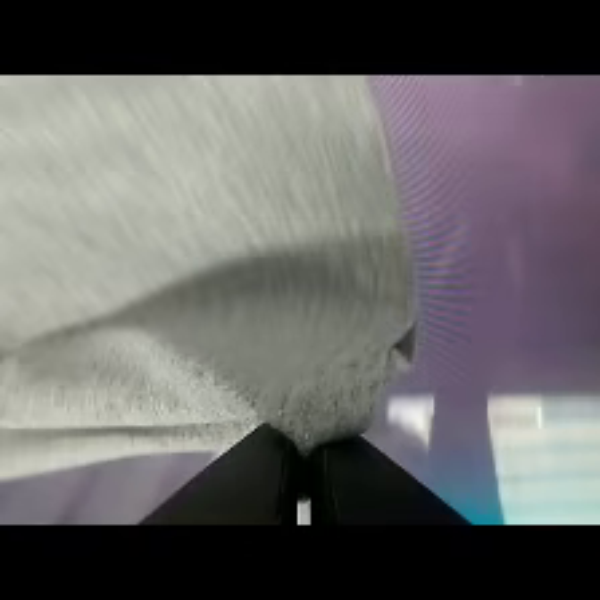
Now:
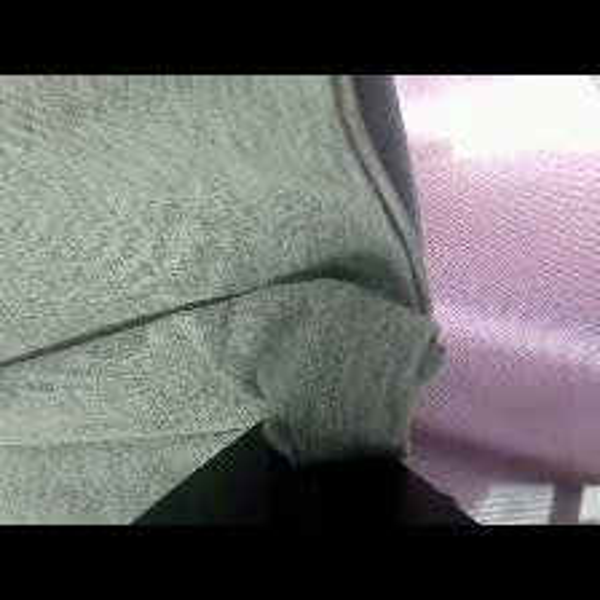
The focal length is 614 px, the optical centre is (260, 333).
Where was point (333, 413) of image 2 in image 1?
moved
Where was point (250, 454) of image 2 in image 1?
on the gripper
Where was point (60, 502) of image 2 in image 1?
out of view
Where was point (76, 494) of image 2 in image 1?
out of view
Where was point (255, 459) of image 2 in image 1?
on the gripper
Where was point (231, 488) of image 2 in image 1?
on the gripper
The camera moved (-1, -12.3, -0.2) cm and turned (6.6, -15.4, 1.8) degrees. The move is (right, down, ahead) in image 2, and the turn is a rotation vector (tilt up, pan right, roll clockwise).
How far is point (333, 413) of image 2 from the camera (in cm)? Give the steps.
Match in image 1: it moved, so can't triangulate
Depth by eye ≈ 10.9 cm
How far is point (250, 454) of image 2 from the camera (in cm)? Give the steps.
Match in image 1: it moves with the camera, so can't triangulate
Depth by eye ≈ 13.0 cm
